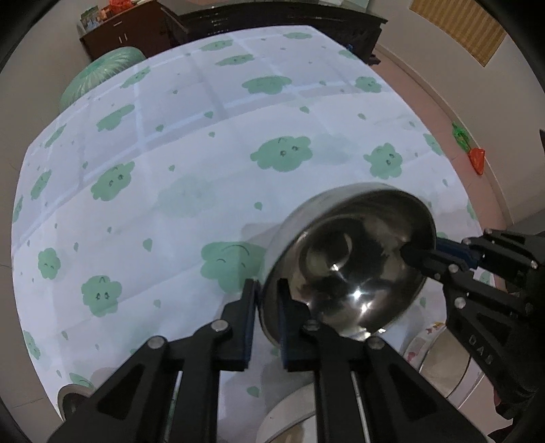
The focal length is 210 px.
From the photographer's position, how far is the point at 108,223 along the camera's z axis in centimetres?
18.3

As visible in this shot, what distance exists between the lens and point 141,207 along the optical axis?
0.620 feet

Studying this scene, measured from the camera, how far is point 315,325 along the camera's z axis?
0.08 meters

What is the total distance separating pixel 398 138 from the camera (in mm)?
230

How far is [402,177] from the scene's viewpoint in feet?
0.70

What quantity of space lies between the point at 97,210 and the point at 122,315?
0.12 meters

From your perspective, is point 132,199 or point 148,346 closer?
point 148,346

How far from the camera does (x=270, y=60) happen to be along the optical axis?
0.26 m

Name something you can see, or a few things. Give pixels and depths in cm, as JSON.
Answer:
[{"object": "steel bowl", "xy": [354, 262], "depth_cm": 15.3}, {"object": "tablecloth", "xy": [204, 170], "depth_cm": 20.2}]

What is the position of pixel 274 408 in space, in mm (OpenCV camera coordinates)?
(7, 167, 146)

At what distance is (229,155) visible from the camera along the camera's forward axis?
8.18 inches

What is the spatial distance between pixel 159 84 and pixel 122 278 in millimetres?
296

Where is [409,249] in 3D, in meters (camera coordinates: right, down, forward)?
(0.103, 0.012, 0.125)

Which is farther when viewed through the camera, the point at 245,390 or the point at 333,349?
the point at 245,390

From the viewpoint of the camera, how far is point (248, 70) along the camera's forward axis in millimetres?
249

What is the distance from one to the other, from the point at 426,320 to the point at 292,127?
0.28 m

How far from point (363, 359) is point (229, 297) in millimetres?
133

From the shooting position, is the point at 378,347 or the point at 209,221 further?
the point at 209,221
